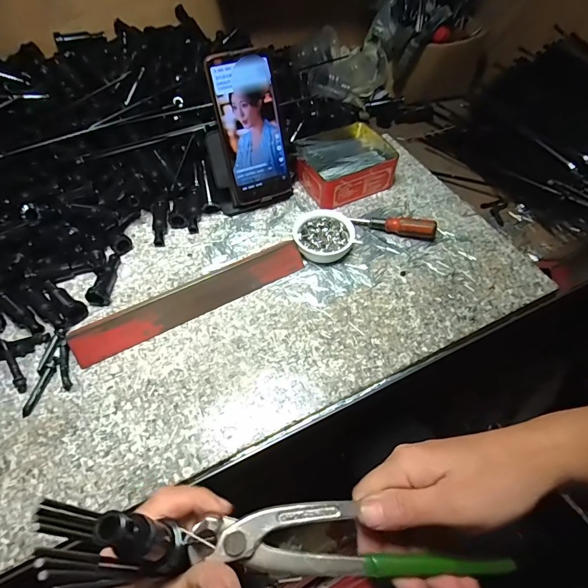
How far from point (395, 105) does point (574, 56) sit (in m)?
0.28

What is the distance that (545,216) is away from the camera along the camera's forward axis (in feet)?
1.81

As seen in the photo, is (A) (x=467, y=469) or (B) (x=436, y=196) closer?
(A) (x=467, y=469)

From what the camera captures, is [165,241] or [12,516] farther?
[165,241]

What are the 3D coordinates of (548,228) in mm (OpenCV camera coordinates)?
(360, -93, 545)

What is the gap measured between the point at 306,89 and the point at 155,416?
55.8 centimetres

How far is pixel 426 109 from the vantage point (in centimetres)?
71.6

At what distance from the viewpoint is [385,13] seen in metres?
0.66

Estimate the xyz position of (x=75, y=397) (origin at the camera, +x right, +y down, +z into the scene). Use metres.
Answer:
(-0.211, 0.100, 0.373)

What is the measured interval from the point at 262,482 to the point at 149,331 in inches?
9.15

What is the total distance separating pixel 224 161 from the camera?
1.576ft

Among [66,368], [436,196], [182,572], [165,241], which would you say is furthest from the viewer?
[436,196]

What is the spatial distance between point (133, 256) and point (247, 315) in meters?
0.17

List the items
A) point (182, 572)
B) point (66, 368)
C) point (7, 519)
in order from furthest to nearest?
point (66, 368), point (7, 519), point (182, 572)

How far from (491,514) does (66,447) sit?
0.34 metres

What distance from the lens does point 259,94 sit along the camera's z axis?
1.504ft

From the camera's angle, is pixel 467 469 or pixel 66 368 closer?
pixel 467 469

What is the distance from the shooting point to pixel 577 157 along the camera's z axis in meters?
0.55

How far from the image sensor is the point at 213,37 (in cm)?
62.1

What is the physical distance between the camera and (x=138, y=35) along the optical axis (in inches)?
22.34

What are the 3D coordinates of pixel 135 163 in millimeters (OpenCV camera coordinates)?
(-207, -170, 504)

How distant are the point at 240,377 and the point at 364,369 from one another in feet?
0.41

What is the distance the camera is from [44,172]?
1.670ft
